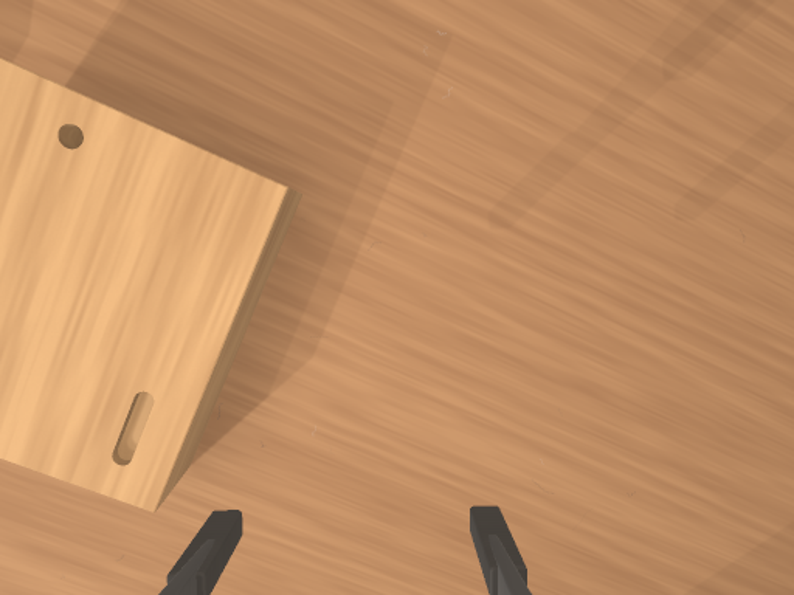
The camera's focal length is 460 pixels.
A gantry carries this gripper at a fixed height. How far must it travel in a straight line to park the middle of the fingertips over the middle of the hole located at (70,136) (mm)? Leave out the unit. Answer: 151
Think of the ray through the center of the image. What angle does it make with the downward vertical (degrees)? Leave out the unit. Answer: 9
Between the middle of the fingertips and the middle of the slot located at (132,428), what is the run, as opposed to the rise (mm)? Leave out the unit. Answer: 87
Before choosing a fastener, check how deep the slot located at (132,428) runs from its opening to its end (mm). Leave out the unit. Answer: 4
